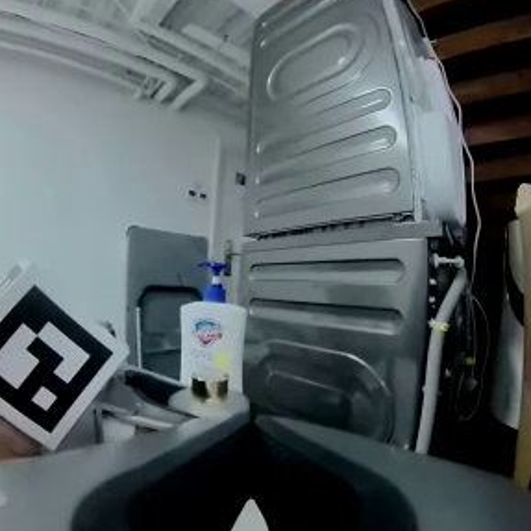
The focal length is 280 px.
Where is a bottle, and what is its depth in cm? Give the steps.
Pixel: (209, 324)
Edge pixels: (181, 325), (244, 327)
Size in pixels = √((244 − 181)² + (327 − 325)²) = 63 px
Actual size ≈ 8.7 cm
Distance from the camera = focal length × actual size / size in pixels = 280 × 8.7 / 63 = 38.7 cm
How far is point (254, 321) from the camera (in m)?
0.749
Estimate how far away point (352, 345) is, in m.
0.541
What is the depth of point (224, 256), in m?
2.517
